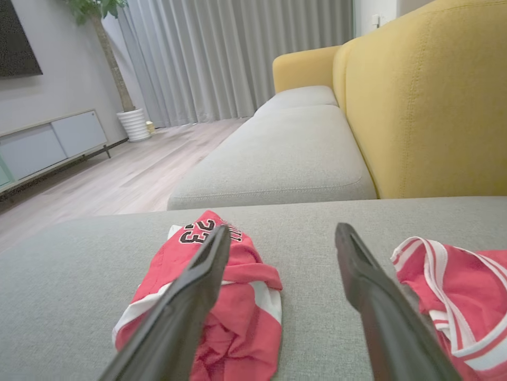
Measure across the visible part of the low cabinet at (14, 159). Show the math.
Actual size ≈ 35.5 cm
Edges: (4, 134), (24, 181)
Size in pixels = √((24 − 4)² + (181 − 134)²) = 51 px
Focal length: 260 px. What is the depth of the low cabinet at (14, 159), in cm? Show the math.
Depth = focal length × actual size ÷ size in pixels = 260 × 35.5 ÷ 51 = 181.0 cm
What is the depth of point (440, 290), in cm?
22.6
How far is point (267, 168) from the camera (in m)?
0.710
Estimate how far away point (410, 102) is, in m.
0.478
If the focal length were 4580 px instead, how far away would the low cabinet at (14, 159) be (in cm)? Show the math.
Depth = focal length × actual size ÷ size in pixels = 4580 × 35.5 ÷ 51 = 3188.0 cm
